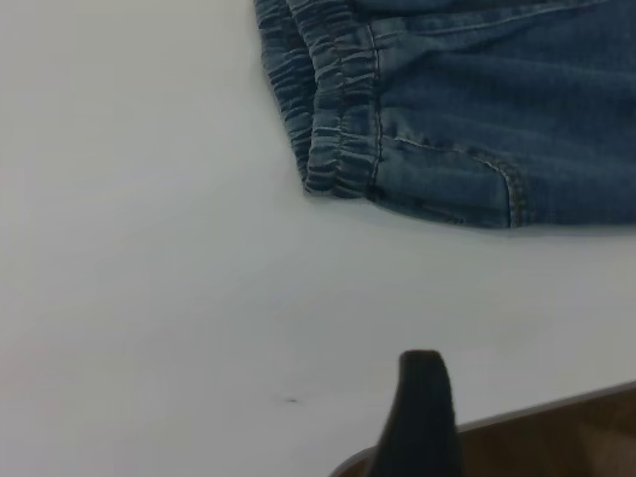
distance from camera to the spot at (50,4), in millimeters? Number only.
565
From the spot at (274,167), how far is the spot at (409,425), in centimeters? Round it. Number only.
39
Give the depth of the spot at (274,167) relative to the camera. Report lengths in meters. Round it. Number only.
0.48
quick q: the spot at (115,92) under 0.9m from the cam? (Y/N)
Y
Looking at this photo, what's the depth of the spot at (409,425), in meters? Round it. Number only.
0.10
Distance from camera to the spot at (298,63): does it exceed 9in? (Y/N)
Y
